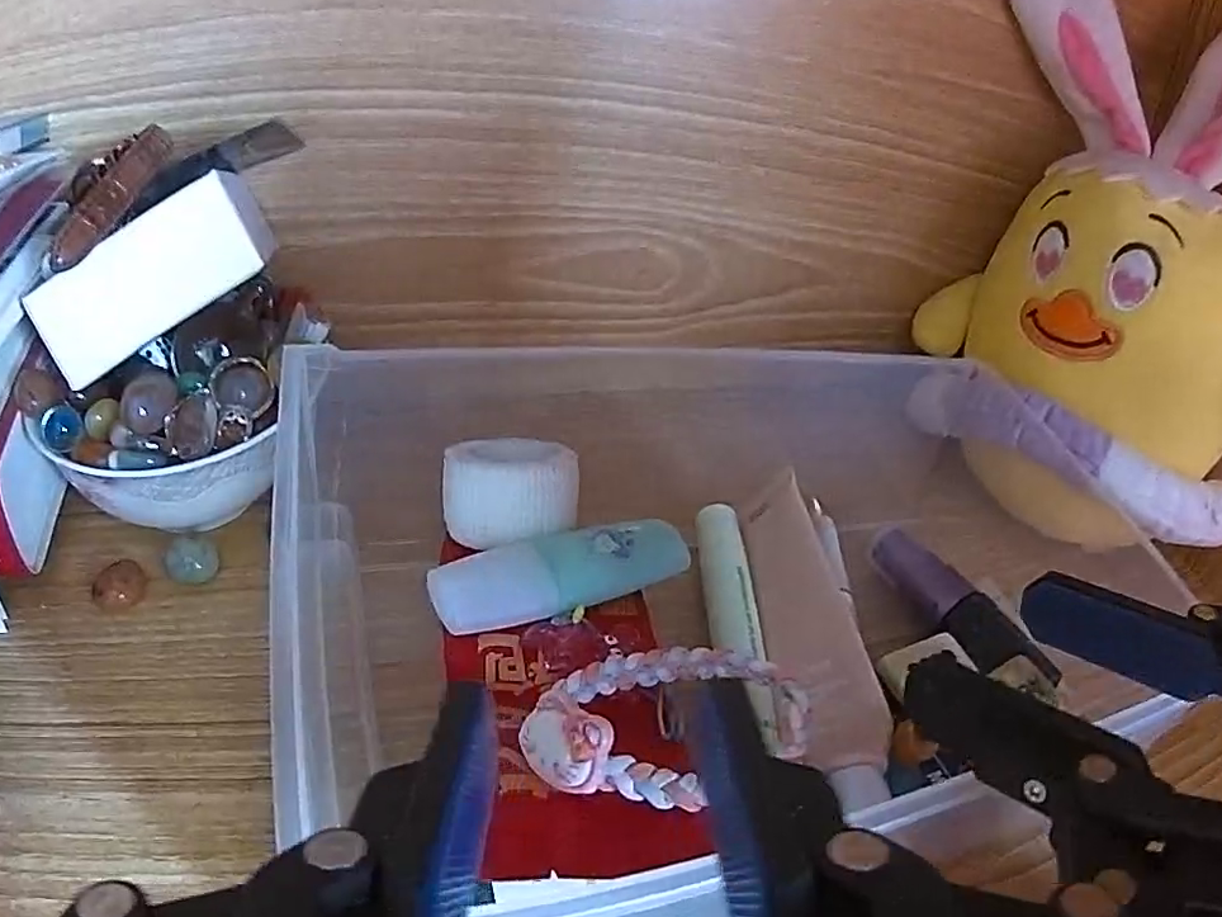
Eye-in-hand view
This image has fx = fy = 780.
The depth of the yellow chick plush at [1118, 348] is 0.253 meters.
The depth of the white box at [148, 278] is 0.190 meters.
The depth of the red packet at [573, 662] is 0.181 meters.
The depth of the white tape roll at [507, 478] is 0.208 meters.
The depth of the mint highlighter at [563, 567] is 0.197 meters.
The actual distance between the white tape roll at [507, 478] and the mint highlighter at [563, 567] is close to 0.030 meters.
